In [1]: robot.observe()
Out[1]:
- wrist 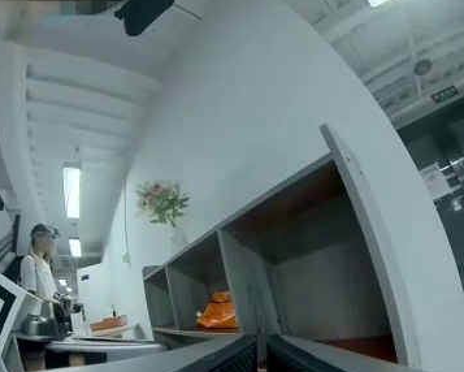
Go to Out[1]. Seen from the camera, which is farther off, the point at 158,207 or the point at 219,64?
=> the point at 219,64
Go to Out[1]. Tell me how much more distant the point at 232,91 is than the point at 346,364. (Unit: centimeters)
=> approx. 66.8 centimetres
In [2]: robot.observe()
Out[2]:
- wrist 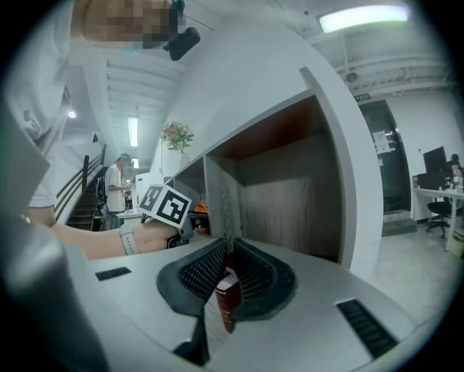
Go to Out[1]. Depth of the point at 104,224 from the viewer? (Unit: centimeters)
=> approx. 316.4 centimetres
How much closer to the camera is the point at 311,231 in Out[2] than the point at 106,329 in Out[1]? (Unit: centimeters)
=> 95.1 centimetres
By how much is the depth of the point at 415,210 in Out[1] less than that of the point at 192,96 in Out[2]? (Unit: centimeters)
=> 48.0 centimetres
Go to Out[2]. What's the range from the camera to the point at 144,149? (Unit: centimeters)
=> approx. 272.6 centimetres
